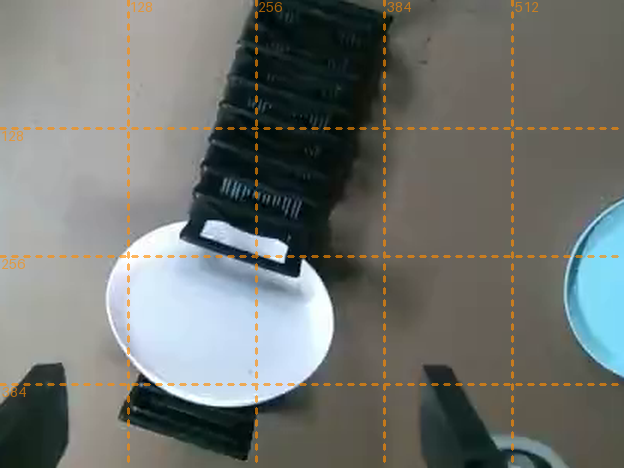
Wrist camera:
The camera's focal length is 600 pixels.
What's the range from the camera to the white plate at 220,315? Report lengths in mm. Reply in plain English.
The range from the camera to the white plate at 220,315 is 498 millimeters.

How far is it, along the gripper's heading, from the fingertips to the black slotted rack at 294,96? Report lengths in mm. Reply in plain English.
Moving straight along its axis, the tool tip reaches the level of the black slotted rack at 294,96 after 369 millimeters.

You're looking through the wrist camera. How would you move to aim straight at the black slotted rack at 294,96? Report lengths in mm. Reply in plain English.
Aiming the tool tip at the black slotted rack at 294,96 without moving forward requires 19 millimeters right and 67 millimeters up.

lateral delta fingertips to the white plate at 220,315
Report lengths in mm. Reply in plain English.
Relative to the jaws, the side-to-side position of the white plate at 220,315 is 43 millimeters left.

